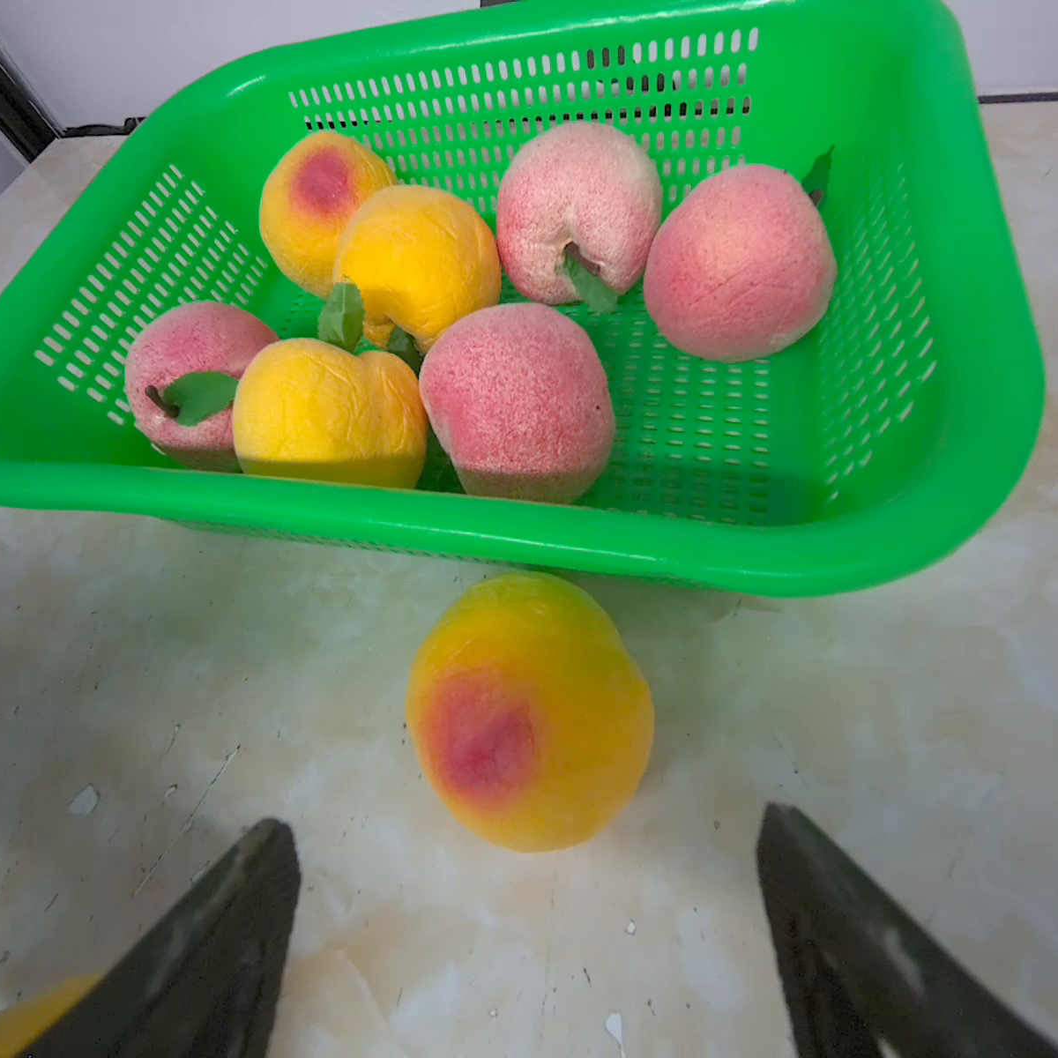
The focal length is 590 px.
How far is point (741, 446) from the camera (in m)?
0.260
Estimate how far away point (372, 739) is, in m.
0.237
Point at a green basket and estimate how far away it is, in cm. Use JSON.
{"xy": [806, 472], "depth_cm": 24.4}
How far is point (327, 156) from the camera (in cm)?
29.7
